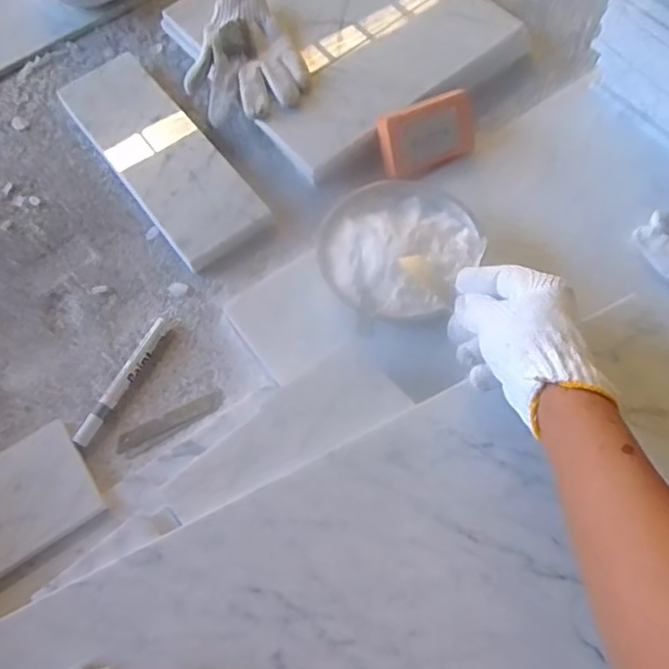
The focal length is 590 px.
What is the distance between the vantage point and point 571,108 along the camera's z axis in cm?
69.0

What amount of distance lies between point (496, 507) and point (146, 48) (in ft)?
2.217

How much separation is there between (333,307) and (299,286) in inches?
1.93

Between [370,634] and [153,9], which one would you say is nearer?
[370,634]

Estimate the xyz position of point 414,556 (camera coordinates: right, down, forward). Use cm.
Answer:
(5.7, 16.1, 42.2)

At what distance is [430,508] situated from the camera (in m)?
0.437

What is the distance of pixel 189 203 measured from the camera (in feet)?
2.033

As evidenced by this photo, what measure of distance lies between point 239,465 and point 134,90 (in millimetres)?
471

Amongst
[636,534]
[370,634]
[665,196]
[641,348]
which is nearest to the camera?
[636,534]

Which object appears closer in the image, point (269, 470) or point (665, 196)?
point (269, 470)

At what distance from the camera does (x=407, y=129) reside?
62.4 cm

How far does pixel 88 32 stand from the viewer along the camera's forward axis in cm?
76.1

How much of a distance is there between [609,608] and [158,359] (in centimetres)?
41.9

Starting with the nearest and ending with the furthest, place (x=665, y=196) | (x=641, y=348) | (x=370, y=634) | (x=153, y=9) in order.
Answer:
(x=370, y=634) → (x=641, y=348) → (x=665, y=196) → (x=153, y=9)

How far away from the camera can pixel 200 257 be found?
0.604 metres

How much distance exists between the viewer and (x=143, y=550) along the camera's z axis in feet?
1.387

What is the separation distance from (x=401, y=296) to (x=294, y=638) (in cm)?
29.1

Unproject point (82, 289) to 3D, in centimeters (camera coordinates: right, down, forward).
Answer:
(-26.5, -4.7, 60.5)

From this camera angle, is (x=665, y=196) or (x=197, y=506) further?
(x=665, y=196)

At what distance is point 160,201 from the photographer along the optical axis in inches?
24.70

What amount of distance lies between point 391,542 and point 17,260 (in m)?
0.488

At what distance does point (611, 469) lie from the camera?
0.339 meters

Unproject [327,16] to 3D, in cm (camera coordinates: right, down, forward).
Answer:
(-1.1, -36.2, 70.8)
